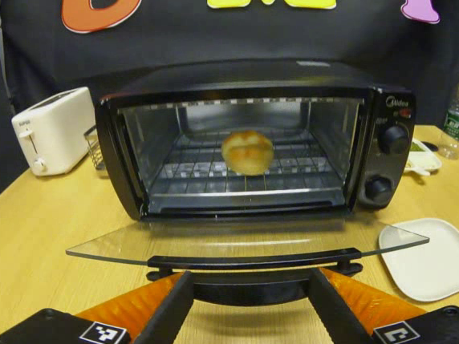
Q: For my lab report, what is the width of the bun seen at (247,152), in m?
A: 0.066
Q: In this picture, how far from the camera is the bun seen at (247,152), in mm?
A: 319
